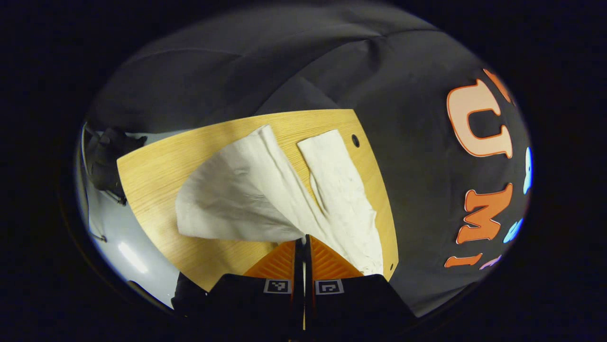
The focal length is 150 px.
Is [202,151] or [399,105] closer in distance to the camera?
[202,151]

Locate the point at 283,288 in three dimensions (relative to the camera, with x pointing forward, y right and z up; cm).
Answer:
(5.8, -1.1, -6.8)

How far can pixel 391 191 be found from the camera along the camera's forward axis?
2.143 ft

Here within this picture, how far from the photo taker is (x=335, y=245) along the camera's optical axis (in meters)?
0.34

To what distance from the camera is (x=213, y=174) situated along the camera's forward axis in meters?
0.19

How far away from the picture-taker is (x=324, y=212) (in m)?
0.34

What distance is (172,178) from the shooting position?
5.94 inches

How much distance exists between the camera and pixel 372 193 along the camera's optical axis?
0.55 meters

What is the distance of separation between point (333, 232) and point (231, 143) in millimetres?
317

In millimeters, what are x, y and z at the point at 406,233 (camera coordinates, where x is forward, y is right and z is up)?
(641, 572, -375)

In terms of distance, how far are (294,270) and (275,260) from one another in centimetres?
2.0

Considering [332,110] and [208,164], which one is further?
[332,110]

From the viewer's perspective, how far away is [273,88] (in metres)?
0.59

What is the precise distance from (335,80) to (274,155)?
0.51 m

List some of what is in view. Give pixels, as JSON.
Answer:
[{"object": "wooden table", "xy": [156, 180]}]

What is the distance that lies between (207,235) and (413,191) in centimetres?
74.0

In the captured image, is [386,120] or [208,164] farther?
[386,120]

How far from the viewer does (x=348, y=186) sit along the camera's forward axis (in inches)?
17.00
